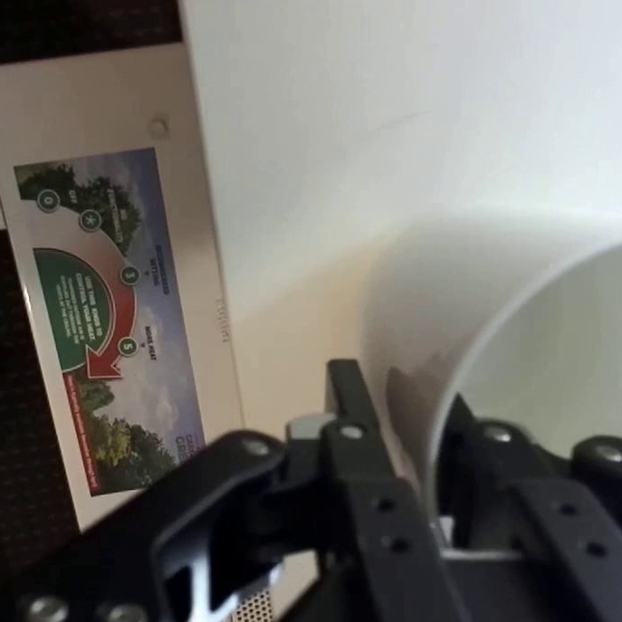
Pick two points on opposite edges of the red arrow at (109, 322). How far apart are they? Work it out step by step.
Actual size ≈ 8.6 cm
Opposite edges: (106, 233), (112, 379)
Size in the image = sqrt((112 - 106)^2 + (379 - 233)^2) = 146 px
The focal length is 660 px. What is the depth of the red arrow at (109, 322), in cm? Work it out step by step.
Depth = focal length * actual size / size in the image = 660 * 8.6 / 146 = 38.9 cm
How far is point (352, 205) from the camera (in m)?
0.204
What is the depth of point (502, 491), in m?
0.111
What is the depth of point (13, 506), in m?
1.098
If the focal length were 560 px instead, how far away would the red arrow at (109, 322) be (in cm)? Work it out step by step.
Depth = focal length * actual size / size in the image = 560 * 8.6 / 146 = 33.0 cm
